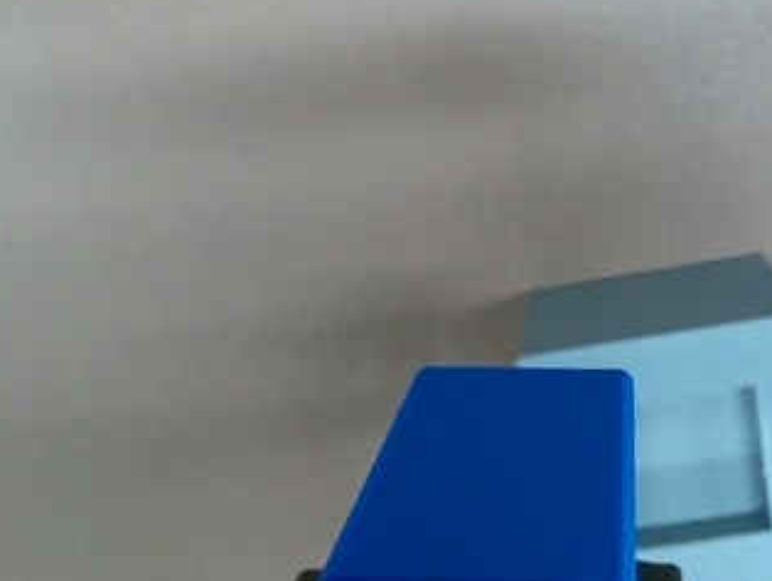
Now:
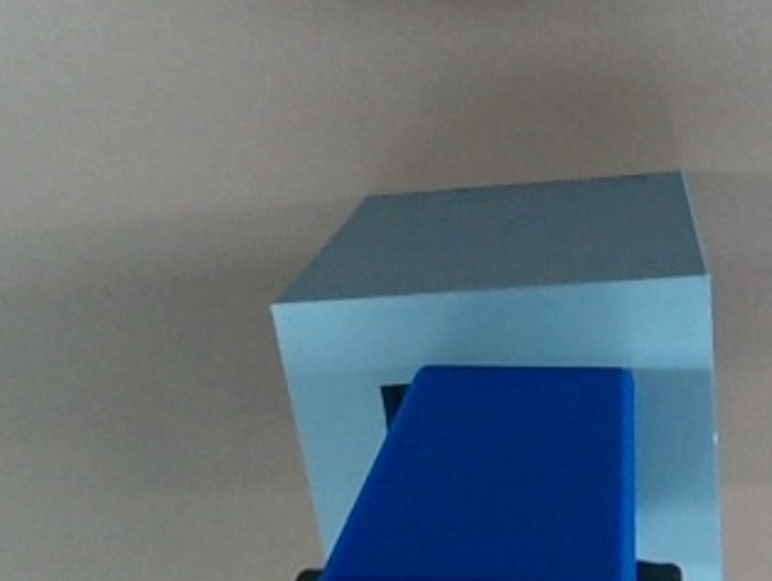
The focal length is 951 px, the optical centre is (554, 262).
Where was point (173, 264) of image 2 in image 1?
[380, 354]
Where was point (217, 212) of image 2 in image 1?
[415, 312]
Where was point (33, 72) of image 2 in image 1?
[278, 218]
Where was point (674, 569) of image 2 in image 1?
on the gripper
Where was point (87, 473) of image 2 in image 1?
[306, 531]
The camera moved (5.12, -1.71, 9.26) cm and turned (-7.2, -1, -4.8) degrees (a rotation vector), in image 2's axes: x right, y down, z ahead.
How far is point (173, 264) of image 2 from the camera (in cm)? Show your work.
Same point in image 1: (380, 354)
Lens distortion: small
With the camera's turn undone = (380, 354) rotated by (7.2, 1, 4.8) degrees = (396, 220)
Parallax in x = 396 - 173 = 223 px
Pixels from centre = 396 - 554 = -158 px
Depth = (focal length * move right - pixels from centre * move ahead) / parallax = (951 * 5.12 - (-158) * 9.26) / 223 = (4869.12 - (-1463.08)) / 223 = 6332.2 / 223 = 28.4 cm
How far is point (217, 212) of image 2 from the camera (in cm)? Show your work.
Same point in image 1: (415, 312)
Lens distortion: small
With the camera's turn undone = (415, 312) rotated by (7.2, 1, 4.8) degrees = (433, 181)
Parallax in x = 433 - 217 = 216 px
Pixels from centre = 433 - 554 = -121 px
Depth = (focal length * move right - pixels from centre * move ahead) / parallax = (951 * 5.12 - (-121) * 9.26) / 216 = (4869.12 - (-1120.46)) / 216 = 5989.58 / 216 = 27.7 cm
